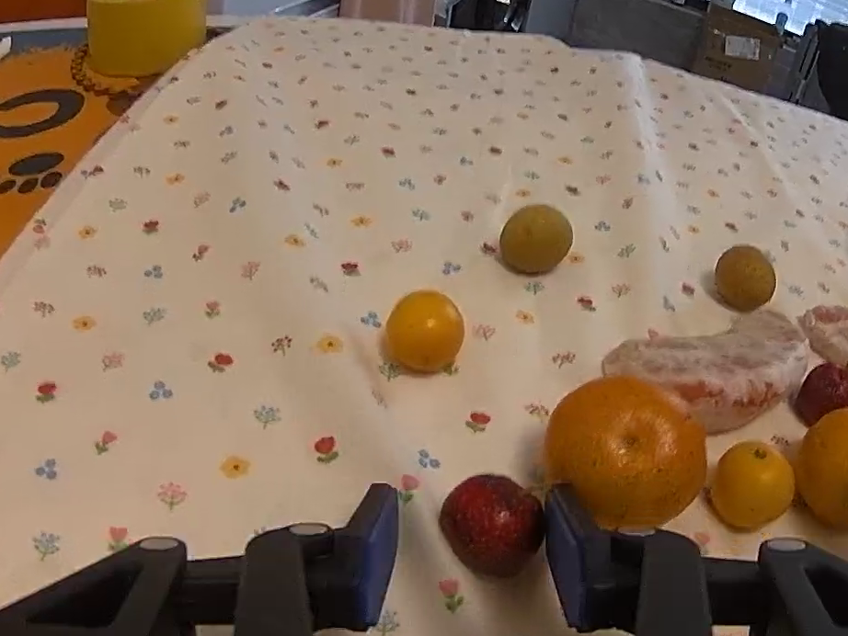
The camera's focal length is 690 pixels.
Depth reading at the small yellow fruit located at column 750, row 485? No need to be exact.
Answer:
About 179 millimeters
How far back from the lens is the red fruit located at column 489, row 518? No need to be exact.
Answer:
About 155 millimeters
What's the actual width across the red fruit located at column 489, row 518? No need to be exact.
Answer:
About 25 millimeters
